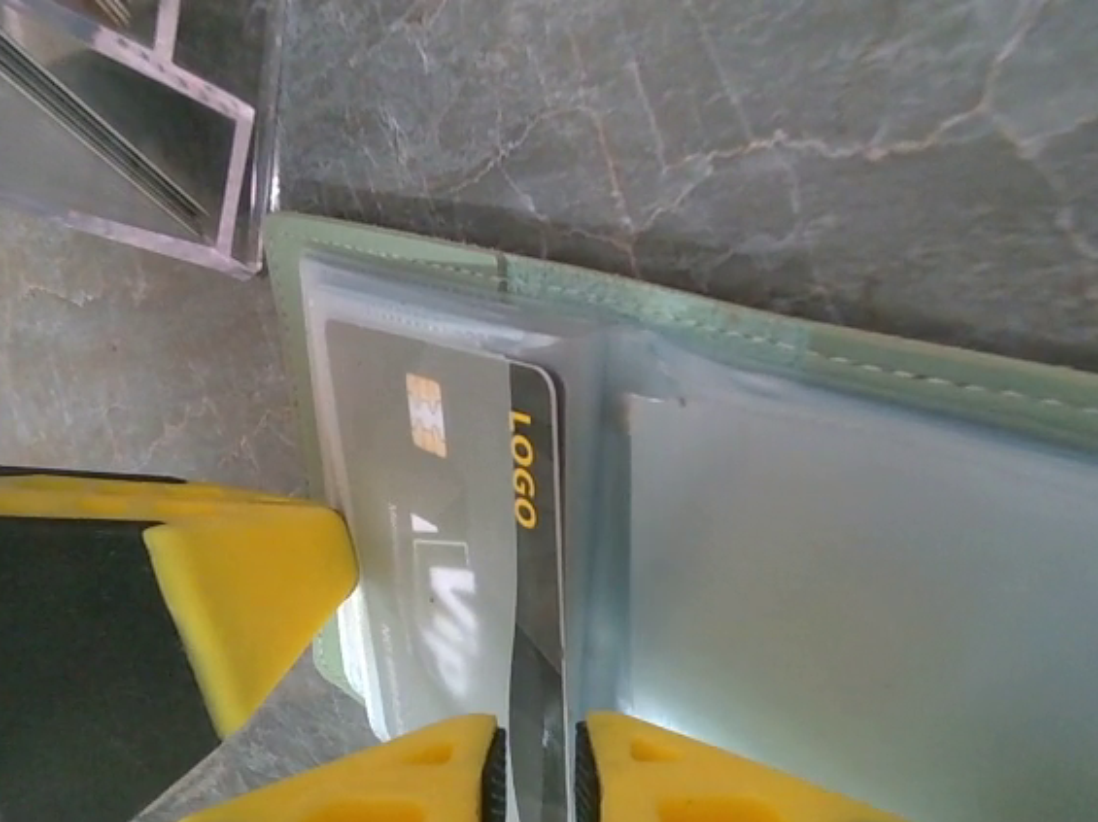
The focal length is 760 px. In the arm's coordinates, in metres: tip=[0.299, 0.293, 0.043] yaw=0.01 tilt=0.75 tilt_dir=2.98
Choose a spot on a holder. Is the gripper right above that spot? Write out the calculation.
Holder: at (125, 137)
Where the gripper would land: (614, 691)
Offset right in the image ≈ -0.090 m
Offset up in the image ≈ 0.074 m
Image right, in the arm's axes = (cos(yaw), sin(yaw)) = (cos(0.01), sin(0.01)) = (1.000, 0.010)
Image up, in the arm's axes = (-sin(yaw), cos(yaw)) = (-0.010, 1.000)
Move = offset right × image right + offset up × image up = -0.090 × (1.000, 0.010) + 0.074 × (-0.010, 1.000) = (-0.091, 0.073) m
New position = tip + move = (0.299, 0.293) + (-0.091, 0.073) = (0.208, 0.366) m
Length of the move = √((-0.091)² + 0.073²) = 0.117 m
Lined up (within 0.02 m)? 0.117 ≥ 0.02, so no
